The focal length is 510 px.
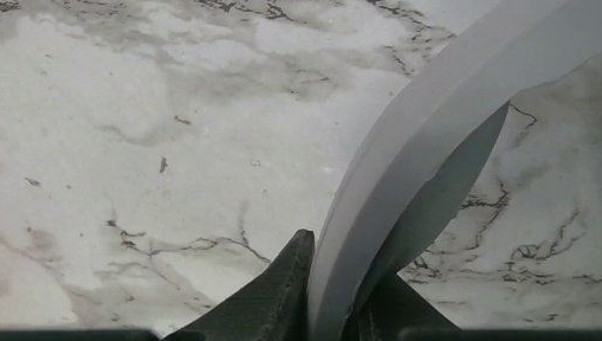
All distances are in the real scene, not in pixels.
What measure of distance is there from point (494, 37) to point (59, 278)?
8.13 inches

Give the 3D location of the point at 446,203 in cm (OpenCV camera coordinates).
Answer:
(2.8, 0.6, 9.4)

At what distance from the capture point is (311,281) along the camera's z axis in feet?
0.33

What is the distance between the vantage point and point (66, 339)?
0.04 metres

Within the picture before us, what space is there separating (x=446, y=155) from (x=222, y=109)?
112 mm

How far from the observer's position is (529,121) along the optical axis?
0.15 m

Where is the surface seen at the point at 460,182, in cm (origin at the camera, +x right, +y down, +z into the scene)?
(3.0, 0.2, 9.3)

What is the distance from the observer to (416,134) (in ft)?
0.26

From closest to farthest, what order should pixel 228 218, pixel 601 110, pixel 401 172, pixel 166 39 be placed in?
pixel 401 172, pixel 601 110, pixel 166 39, pixel 228 218

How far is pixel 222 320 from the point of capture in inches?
3.39

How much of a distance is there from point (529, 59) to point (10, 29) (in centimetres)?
17.6

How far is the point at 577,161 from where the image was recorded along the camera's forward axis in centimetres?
15.4

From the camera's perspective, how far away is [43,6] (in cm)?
17.9

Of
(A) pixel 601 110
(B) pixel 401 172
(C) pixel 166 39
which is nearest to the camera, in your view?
(B) pixel 401 172

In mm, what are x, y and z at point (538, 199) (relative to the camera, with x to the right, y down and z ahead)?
(79, 10, 161)

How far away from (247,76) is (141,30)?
38 millimetres

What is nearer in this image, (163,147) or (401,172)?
(401,172)

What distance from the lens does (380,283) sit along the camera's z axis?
100 millimetres

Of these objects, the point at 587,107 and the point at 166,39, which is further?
the point at 166,39

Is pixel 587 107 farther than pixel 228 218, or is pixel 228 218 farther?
pixel 228 218

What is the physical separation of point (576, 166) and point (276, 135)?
99 mm

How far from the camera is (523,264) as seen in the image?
17.1 cm

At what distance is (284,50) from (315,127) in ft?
0.09
